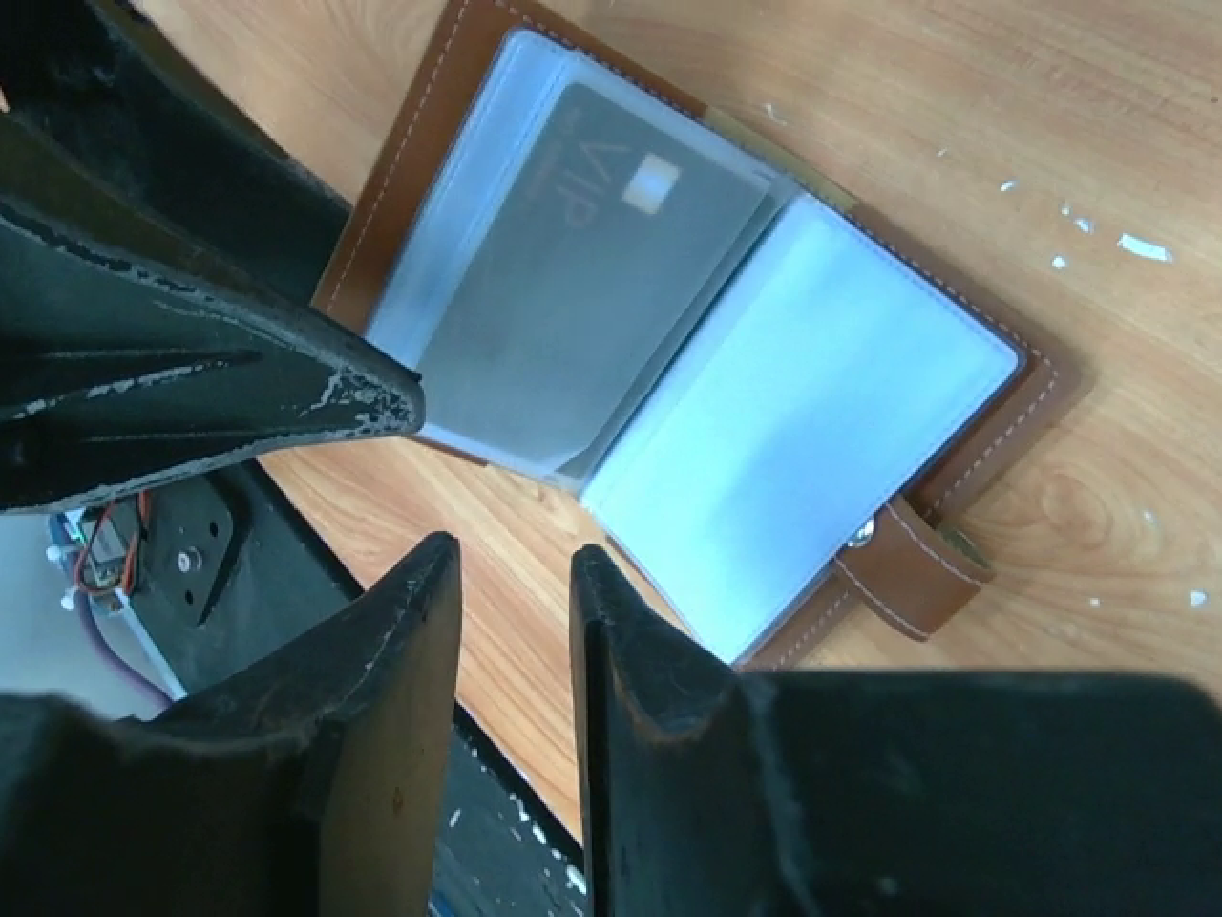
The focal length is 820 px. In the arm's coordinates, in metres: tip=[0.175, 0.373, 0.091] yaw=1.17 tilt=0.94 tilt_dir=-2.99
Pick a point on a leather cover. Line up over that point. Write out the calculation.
Leather cover: pixel (905, 574)
Spot straight below the gripper: (677, 501)
Offset right in the image ≈ 0.054 m
Offset up in the image ≈ -0.010 m
Image right, in the arm's axes = (cos(yaw), sin(yaw)) = (cos(1.17), sin(1.17)) = (0.390, 0.921)
Image up, in the arm's axes = (-sin(yaw), cos(yaw)) = (-0.921, 0.390)
Move = offset right × image right + offset up × image up = 0.054 × (0.390, 0.921) + (-0.010) × (-0.921, 0.390) = (0.030, 0.046) m
Goal = tip + move = (0.175, 0.373) + (0.030, 0.046) = (0.205, 0.419) m
Distance to move = √(0.030² + 0.046²) = 0.055 m
Lined up to begin with (within 0.02 m)? 0.055 ≥ 0.02, so no
